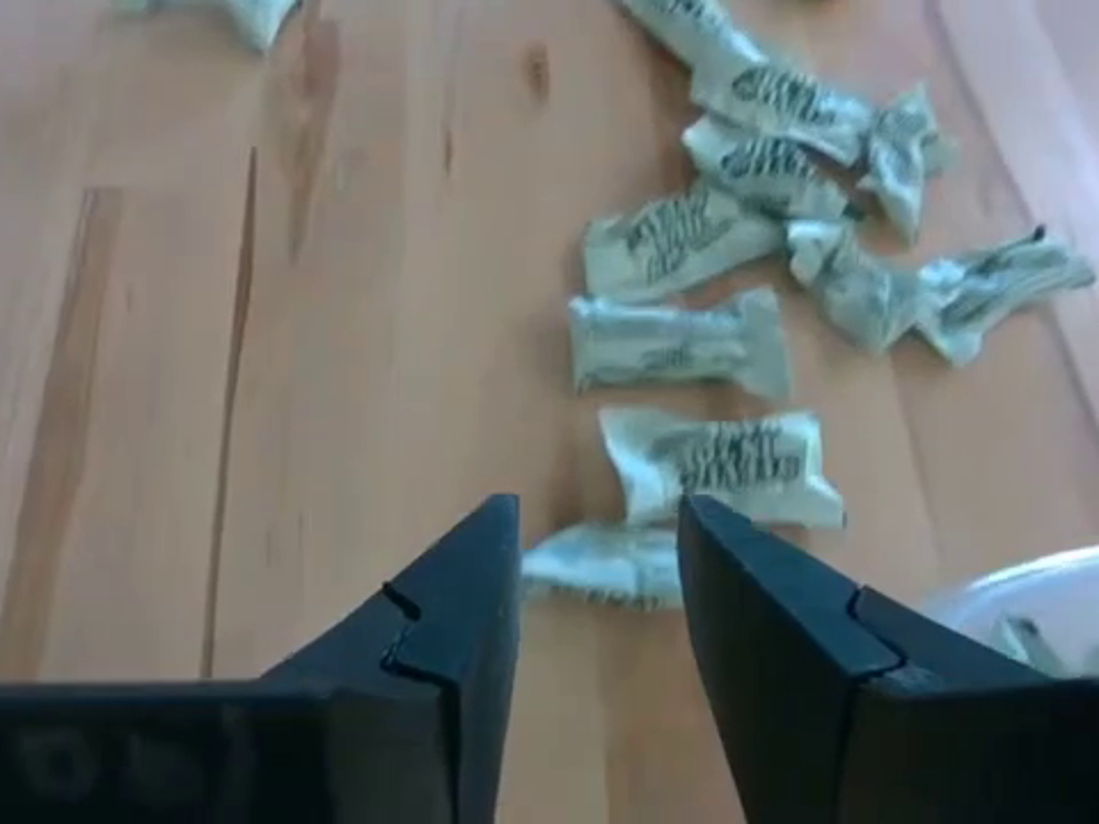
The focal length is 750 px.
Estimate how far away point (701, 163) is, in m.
0.212
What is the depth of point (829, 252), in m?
0.200
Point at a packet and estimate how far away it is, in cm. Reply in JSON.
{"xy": [745, 461], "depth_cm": 18.0}
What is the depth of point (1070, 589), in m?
0.182
